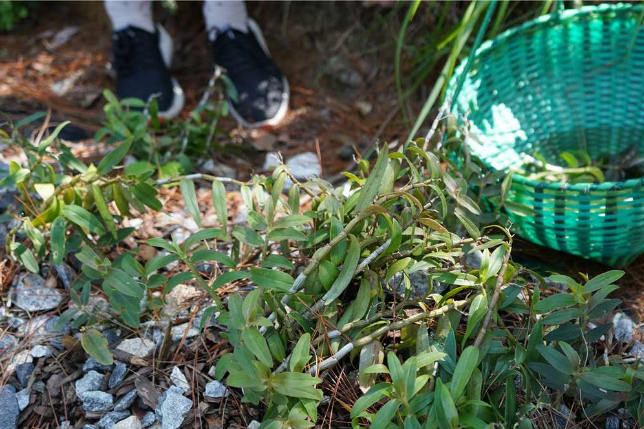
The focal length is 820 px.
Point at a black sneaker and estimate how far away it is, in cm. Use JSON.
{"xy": [251, 76], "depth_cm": 133.7}
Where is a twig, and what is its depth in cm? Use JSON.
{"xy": [493, 299], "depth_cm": 81.6}
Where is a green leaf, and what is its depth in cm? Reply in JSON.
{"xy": [344, 271], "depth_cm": 82.8}
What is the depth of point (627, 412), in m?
0.843
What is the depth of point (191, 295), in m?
0.960
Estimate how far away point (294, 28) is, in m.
1.477
